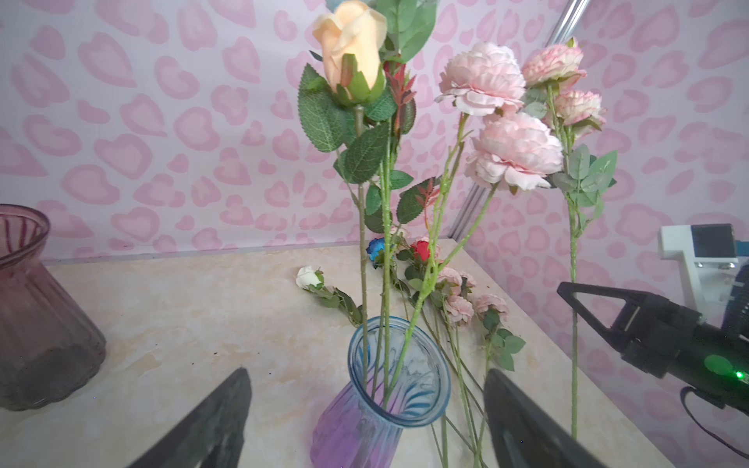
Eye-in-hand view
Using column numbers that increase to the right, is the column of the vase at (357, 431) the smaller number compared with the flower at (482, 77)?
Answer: yes
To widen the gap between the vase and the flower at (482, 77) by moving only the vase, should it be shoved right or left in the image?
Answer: left
